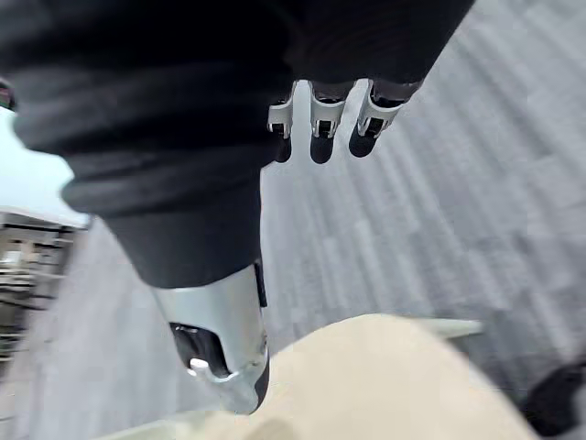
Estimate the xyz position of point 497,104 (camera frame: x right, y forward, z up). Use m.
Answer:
(0.481, 0.621, 0.285)

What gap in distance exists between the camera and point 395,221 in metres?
0.731

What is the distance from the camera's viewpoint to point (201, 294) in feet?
0.201

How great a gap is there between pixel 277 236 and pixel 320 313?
0.375 m

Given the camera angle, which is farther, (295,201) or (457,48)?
(295,201)

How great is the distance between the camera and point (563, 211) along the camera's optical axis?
19.36 inches

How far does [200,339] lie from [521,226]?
666 mm

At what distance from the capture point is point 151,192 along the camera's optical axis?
4.9cm

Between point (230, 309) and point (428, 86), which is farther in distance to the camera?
point (428, 86)

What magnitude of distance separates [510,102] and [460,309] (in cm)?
46.8

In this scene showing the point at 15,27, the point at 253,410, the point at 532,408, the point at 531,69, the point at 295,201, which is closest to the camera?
the point at 15,27

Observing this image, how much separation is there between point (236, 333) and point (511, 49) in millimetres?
897

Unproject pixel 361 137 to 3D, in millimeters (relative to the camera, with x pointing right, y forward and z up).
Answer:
(44, 160, 54)

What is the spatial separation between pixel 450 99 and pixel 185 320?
0.862 m

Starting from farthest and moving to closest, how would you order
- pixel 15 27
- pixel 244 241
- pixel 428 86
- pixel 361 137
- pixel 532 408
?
pixel 428 86, pixel 532 408, pixel 361 137, pixel 244 241, pixel 15 27

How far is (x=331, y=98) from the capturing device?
0.132 meters

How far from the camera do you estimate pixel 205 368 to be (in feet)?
0.239

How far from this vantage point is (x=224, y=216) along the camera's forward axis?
0.186 feet

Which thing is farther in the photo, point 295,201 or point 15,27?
point 295,201

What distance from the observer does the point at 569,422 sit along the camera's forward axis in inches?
16.04

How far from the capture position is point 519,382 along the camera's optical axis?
469 mm

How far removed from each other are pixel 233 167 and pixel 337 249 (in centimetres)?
81.9

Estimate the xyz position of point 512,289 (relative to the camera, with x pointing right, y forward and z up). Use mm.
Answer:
(426, 516, -110)
